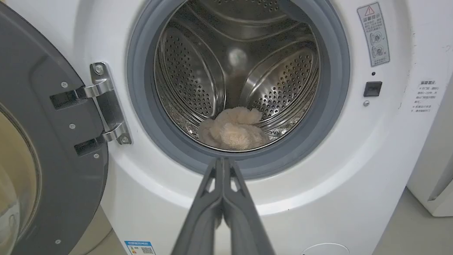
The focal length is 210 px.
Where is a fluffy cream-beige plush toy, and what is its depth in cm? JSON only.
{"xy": [229, 132], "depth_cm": 49.1}
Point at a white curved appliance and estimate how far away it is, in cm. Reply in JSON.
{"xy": [338, 64], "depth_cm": 29.5}
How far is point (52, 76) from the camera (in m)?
0.265
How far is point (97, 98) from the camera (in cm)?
34.3
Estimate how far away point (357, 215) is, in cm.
42.1
